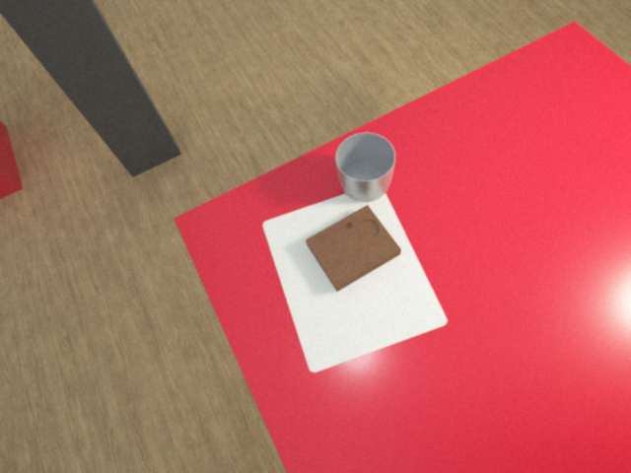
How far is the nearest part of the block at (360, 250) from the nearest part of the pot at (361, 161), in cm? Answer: 1.6
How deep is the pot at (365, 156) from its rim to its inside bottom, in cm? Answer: 8.7
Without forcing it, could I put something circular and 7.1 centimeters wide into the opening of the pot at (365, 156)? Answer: Yes.
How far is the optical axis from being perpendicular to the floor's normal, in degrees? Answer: 63
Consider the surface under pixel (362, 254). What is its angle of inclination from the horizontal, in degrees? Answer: 0
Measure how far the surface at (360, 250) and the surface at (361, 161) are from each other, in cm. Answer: 22.3
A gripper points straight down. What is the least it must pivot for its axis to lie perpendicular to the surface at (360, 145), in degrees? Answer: 87
